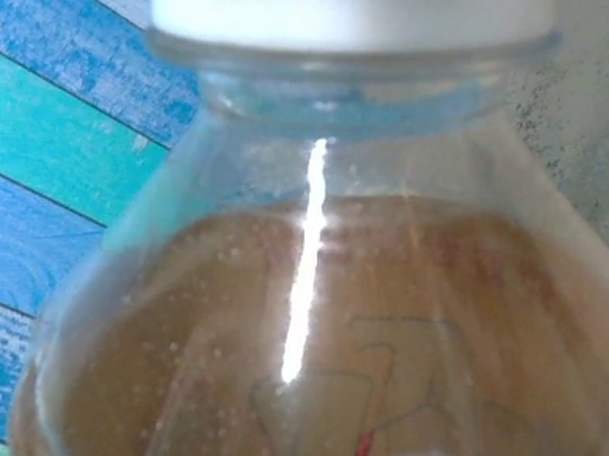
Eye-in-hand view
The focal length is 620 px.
the spot at column 54, row 115 depth from viewpoint (inches) = 21.6
the spot at column 35, row 99 camera range (inches) = 21.4
the spot at column 51, row 124 camera range (inches) = 21.5
the spot at column 60, row 271 camera depth (inches) = 20.7
the spot at column 115, row 135 range from camera (inches) = 22.5
